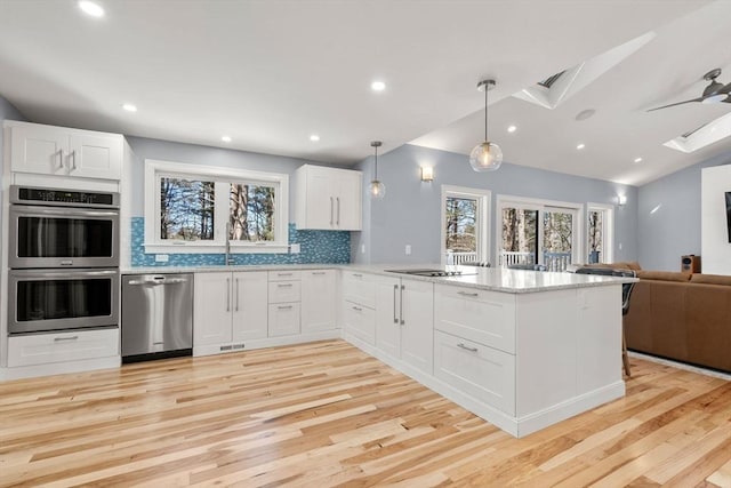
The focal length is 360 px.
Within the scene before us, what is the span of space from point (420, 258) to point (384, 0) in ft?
12.1

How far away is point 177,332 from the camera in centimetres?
354

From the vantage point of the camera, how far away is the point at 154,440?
2045 millimetres

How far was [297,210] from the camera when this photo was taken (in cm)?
464

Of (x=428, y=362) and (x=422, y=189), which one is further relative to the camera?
(x=422, y=189)

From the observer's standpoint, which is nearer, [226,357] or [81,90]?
[81,90]

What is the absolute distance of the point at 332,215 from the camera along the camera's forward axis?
4617 mm

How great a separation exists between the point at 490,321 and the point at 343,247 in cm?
304

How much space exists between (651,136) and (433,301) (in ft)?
18.0

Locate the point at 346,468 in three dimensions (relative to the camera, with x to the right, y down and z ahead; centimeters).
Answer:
(-10, 113, 179)

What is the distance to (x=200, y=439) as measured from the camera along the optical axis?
206 centimetres

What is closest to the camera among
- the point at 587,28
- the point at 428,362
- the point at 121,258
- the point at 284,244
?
the point at 587,28

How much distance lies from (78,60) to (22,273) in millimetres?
1867

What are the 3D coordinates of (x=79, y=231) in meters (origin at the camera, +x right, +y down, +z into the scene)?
(-2.57, -0.11, 3.19)

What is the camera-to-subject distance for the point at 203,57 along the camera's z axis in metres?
2.35

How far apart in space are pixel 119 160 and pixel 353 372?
9.57ft

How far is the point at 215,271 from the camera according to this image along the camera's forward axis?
3689mm

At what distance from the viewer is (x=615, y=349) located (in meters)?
2.63

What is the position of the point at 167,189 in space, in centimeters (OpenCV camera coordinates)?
(-231, -64, 414)

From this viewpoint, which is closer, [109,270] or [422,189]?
[109,270]

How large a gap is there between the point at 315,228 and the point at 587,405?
3.27 meters

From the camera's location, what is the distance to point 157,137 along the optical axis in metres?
3.95

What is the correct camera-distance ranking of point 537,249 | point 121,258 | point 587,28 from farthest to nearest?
point 537,249 → point 121,258 → point 587,28
